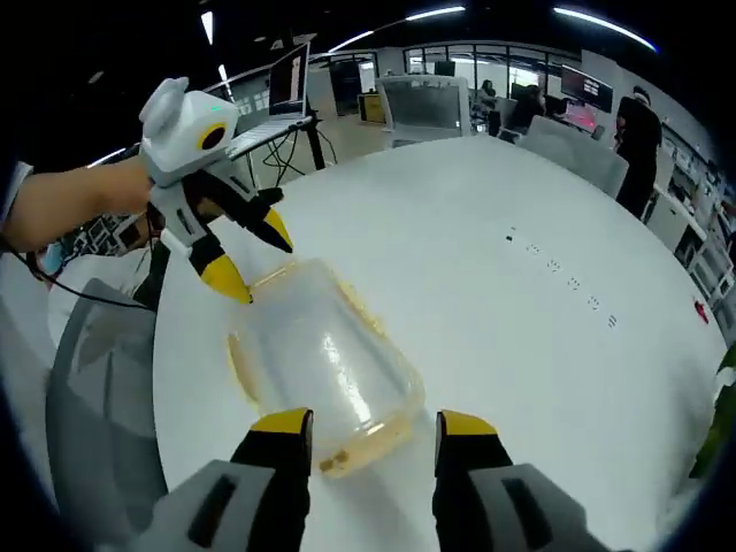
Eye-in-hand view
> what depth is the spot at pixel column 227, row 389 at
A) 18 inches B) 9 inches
B) 9 inches
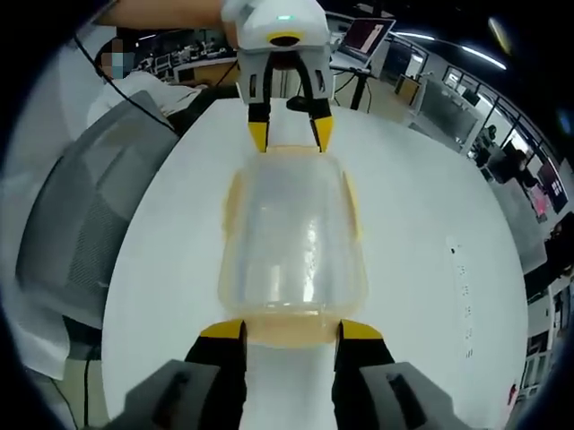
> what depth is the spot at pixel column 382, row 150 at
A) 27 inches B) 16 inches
B) 16 inches
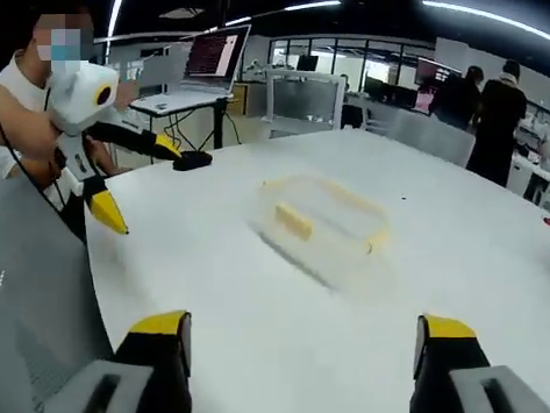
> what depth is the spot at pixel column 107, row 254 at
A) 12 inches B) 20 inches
A) 12 inches
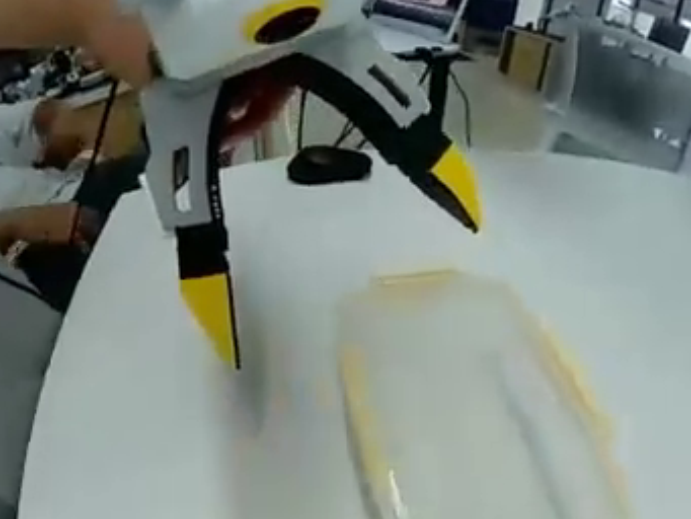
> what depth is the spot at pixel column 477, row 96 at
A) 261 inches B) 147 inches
B) 147 inches
